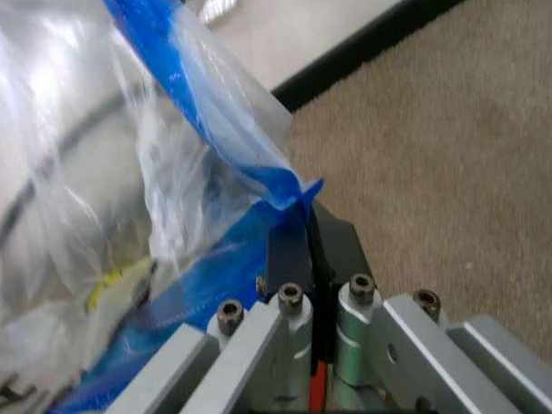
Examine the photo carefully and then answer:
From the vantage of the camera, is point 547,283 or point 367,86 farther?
point 367,86

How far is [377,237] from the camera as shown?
1.234ft

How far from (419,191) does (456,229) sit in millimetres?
57

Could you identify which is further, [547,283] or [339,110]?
[339,110]

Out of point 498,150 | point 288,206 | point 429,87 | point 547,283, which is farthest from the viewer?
point 429,87

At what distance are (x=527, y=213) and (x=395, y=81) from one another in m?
0.222

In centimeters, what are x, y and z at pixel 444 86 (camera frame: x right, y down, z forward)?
(23.8, -12.8, 41.9)

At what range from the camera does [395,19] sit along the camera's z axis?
0.459 m

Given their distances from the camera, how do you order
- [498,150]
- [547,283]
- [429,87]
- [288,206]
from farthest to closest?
[429,87] → [498,150] → [547,283] → [288,206]

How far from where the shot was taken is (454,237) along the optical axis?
1.106 ft

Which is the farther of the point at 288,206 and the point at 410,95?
the point at 410,95

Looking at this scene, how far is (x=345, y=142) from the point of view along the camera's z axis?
45.4 cm

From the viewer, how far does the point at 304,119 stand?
50.4 centimetres

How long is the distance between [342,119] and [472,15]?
22.0 cm

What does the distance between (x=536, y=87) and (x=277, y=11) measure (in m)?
0.337

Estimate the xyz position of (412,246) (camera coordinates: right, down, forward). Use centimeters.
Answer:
(16.3, 3.6, 35.3)

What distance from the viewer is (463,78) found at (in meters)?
0.411

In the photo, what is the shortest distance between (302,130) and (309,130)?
0.038 feet

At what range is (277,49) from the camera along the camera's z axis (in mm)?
452

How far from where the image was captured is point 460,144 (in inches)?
14.90

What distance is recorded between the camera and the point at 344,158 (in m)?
0.444

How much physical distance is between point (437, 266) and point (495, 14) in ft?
1.010

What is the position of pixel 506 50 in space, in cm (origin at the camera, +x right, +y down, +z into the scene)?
(31.1, -15.8, 40.1)
